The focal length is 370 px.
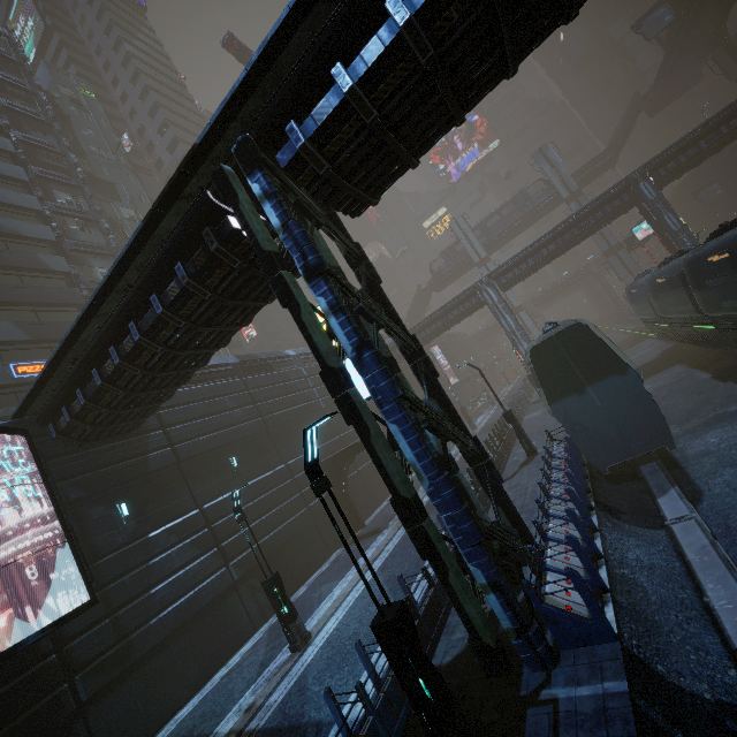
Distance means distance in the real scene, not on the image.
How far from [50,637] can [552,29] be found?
20.6 meters

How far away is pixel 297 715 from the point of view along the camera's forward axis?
9.04 metres

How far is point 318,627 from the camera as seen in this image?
13156mm

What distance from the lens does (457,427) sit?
30.5 feet

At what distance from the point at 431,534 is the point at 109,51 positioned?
7482 cm

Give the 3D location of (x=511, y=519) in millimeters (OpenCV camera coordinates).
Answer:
(3474, 3670, 8930)

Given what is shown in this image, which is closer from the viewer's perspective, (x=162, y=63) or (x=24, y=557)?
(x=24, y=557)

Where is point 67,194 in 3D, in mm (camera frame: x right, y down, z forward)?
(-29393, -17029, 35969)

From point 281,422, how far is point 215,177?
56.6ft

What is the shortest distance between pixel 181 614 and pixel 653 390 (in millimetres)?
26267

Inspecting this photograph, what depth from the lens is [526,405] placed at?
1270 inches

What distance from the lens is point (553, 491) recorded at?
1133cm

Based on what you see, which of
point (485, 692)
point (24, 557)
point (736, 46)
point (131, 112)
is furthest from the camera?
point (131, 112)

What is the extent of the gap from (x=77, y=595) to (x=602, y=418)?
1847 centimetres

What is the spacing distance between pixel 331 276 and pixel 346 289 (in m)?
0.45

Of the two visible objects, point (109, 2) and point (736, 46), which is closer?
point (736, 46)

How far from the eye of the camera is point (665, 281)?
2088cm

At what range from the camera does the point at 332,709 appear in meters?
6.98

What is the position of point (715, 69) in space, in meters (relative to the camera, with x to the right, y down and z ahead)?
(58.06, -49.97, 61.62)

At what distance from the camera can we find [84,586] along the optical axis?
12273mm

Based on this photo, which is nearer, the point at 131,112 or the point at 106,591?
the point at 106,591

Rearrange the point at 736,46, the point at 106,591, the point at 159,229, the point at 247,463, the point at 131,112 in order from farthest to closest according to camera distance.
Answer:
the point at 131,112 → the point at 736,46 → the point at 247,463 → the point at 106,591 → the point at 159,229

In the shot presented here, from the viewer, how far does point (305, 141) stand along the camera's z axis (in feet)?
24.0
